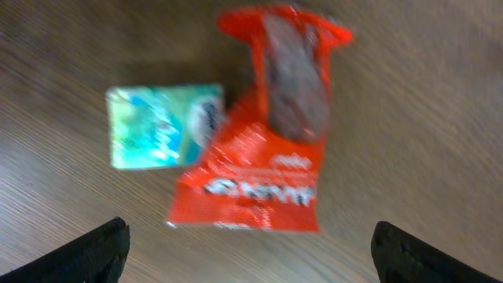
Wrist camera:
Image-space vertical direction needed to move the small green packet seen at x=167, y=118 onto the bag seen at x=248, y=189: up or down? Down
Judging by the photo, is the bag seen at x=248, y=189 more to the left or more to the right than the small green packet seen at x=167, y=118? Right
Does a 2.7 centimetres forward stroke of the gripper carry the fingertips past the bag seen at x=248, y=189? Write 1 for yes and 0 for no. 0
